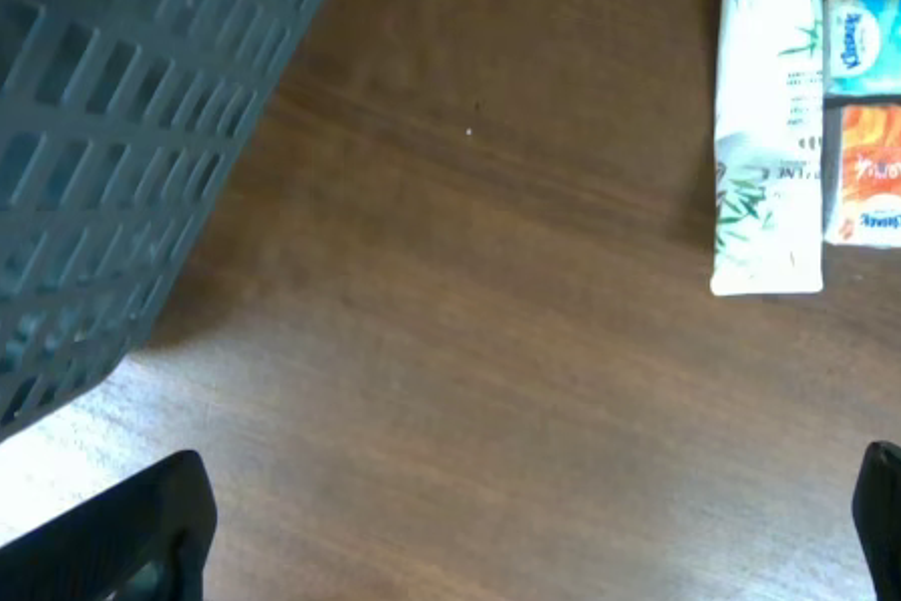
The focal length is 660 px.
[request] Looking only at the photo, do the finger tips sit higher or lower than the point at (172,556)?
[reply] higher
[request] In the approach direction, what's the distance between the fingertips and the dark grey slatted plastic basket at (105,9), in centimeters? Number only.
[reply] 14.0
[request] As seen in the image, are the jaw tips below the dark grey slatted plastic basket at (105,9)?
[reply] yes
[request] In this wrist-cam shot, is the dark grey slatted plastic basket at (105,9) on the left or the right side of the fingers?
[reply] left
